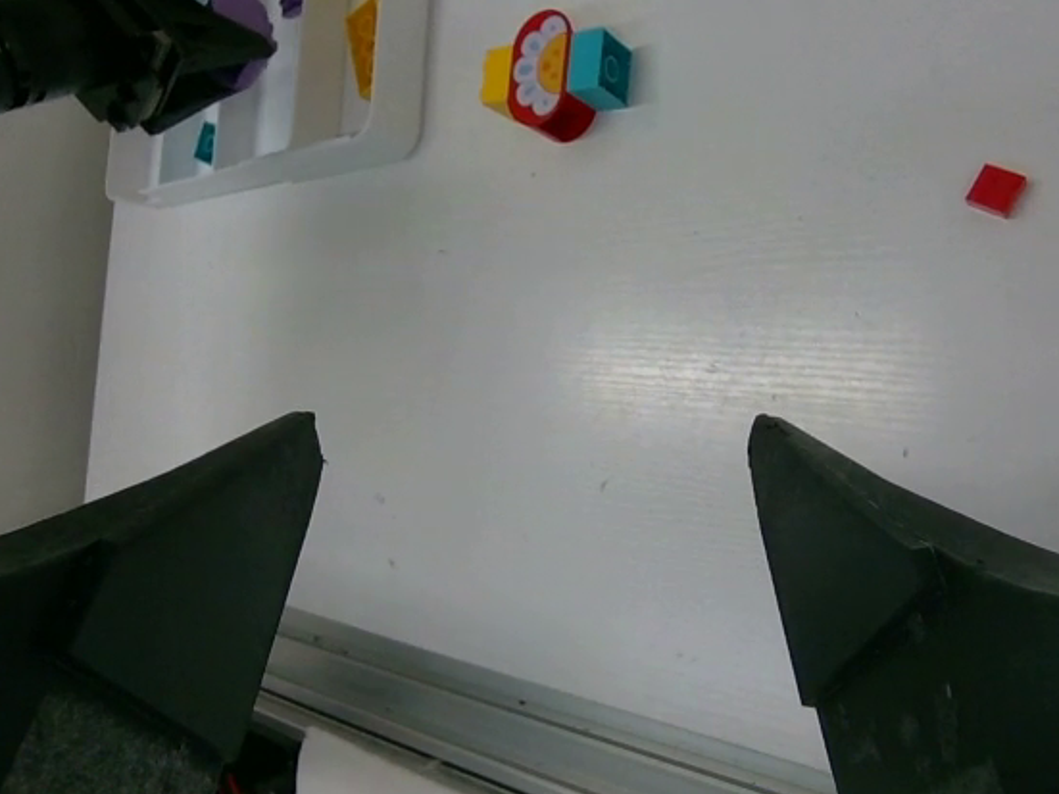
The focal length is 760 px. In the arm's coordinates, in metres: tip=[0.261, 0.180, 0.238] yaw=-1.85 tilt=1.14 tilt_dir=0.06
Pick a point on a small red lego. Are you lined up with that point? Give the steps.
Small red lego: at (998, 187)
Where the gripper would land if lowered vertically: (848, 448)
Gap right in the picture ≈ 0.066 m
Gap up in the picture ≈ 0.101 m
Picture right, in the arm's axes = (cos(yaw), sin(yaw)) = (cos(-1.85), sin(-1.85)) = (-0.276, -0.961)
Picture up, in the arm's axes = (-sin(yaw), cos(yaw)) = (0.961, -0.276)
Move = gap right * picture right + gap up * picture up = 0.066 * (-0.276, -0.961) + 0.101 * (0.961, -0.276) = (0.079, -0.091) m
New position = tip + move = (0.261, 0.180) + (0.079, -0.091) = (0.340, 0.089) m
Length of the move = sqrt(0.079^2 + (-0.091)^2) = 0.121 m
Lined up (within 0.02 m)? 0.121 >= 0.02, so no
